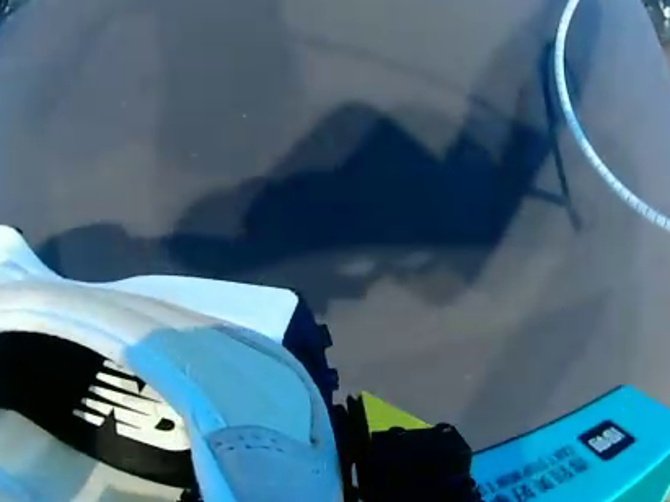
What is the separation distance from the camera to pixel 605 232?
295mm

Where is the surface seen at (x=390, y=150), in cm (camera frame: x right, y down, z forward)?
(4.5, -8.2, 27.0)

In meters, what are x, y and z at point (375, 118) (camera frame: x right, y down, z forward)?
(0.033, -0.109, 0.267)

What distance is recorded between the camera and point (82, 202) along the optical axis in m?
0.251

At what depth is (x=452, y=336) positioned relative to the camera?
28.7 centimetres

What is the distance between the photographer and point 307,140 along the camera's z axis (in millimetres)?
264

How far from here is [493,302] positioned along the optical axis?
287mm

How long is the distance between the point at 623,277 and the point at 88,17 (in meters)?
0.668

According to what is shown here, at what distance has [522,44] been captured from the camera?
0.890 feet

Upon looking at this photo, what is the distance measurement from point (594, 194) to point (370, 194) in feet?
0.823

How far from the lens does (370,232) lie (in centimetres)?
27.4

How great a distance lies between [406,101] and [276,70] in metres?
0.112

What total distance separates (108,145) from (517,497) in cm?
48.6

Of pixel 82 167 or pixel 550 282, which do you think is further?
pixel 550 282

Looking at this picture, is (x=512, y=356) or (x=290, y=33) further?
(x=512, y=356)

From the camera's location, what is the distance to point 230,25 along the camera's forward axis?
0.818 feet

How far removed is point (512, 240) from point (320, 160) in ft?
0.604

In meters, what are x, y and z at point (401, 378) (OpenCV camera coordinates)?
(0.059, 0.113, 0.287)

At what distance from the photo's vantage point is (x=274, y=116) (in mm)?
260

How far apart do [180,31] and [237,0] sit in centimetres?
5.9
